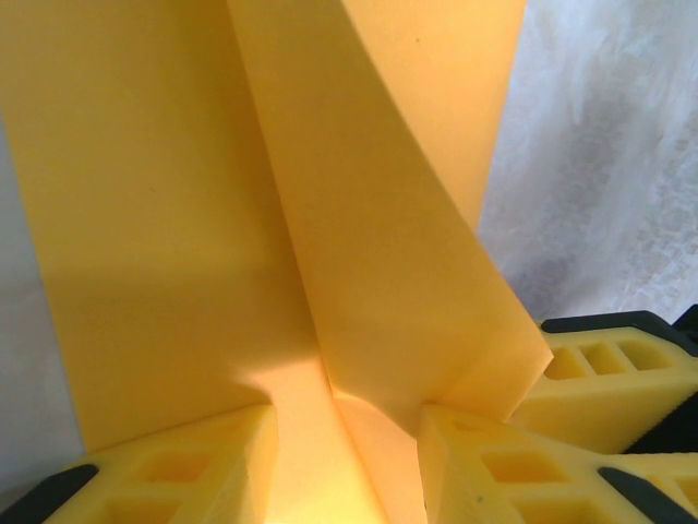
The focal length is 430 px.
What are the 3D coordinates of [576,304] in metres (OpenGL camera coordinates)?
(0.107, -0.017, -0.195)

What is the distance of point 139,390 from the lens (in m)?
0.070

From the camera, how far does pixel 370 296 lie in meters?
0.080

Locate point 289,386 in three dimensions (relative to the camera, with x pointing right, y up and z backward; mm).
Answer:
(-11, -26, -93)

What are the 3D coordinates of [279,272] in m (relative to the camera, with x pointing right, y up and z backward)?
(-0.012, -0.001, -0.080)

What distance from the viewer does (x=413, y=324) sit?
0.081 m

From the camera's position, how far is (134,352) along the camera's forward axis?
6.7 cm

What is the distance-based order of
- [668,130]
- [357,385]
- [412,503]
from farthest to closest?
[668,130] → [412,503] → [357,385]

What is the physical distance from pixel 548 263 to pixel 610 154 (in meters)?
0.046

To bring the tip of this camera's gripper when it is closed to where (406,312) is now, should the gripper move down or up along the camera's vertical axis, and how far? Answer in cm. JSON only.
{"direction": "up", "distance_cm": 2.5}

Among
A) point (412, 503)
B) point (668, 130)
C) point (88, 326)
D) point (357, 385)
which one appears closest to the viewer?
point (88, 326)

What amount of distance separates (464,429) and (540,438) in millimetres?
13

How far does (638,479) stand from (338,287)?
0.054 metres

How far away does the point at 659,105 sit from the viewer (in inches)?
6.62

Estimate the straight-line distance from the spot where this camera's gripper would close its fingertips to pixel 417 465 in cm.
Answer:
2.7

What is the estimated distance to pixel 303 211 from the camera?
0.074 metres

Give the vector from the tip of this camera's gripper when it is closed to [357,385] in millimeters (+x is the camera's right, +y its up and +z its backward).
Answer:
(3, 8, -1)

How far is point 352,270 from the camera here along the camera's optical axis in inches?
3.05

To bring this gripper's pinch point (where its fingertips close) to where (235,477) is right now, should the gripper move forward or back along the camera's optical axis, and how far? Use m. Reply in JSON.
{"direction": "back", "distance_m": 0.029}

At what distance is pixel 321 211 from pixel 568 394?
0.069 meters

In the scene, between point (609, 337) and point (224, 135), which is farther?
point (609, 337)

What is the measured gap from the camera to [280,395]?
0.092m

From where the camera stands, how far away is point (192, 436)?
7.3 cm

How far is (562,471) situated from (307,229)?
0.055 metres

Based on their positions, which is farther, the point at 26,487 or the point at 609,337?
the point at 609,337

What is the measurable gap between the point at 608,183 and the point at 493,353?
0.395ft

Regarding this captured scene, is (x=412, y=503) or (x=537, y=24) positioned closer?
(x=537, y=24)
